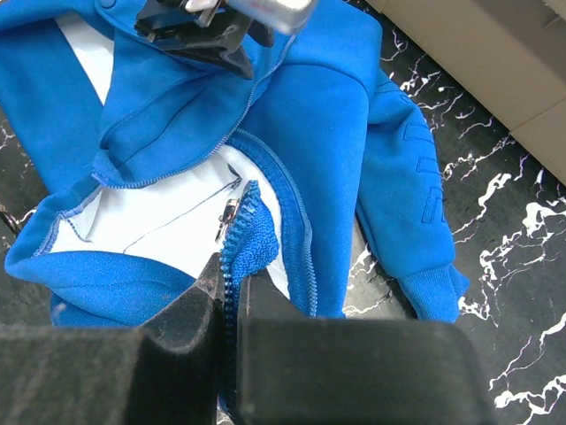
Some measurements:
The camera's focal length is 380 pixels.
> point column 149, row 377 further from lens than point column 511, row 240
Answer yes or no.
no
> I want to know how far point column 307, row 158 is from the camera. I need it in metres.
0.298 m
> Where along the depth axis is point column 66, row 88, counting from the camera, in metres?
0.393 m
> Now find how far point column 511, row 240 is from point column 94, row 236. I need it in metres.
0.430 m
